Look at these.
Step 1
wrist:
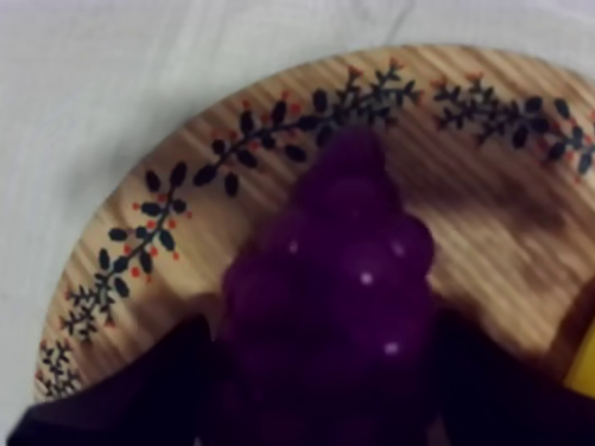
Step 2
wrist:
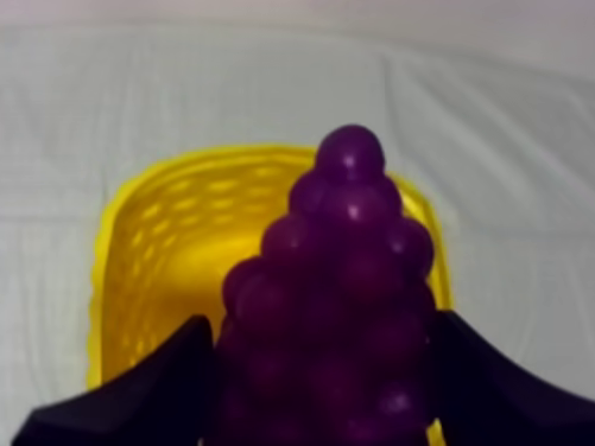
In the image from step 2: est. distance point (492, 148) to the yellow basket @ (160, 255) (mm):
307
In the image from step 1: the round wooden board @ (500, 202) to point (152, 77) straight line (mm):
133
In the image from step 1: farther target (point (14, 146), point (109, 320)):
point (14, 146)
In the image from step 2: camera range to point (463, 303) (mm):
341
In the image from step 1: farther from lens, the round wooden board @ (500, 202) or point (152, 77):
point (152, 77)
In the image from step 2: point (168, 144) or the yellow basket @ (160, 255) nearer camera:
yellow basket @ (160, 255)
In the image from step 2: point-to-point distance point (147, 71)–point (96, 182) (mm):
112
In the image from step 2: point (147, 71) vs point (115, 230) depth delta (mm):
161
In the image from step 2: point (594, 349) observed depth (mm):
342
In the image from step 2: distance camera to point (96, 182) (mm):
332
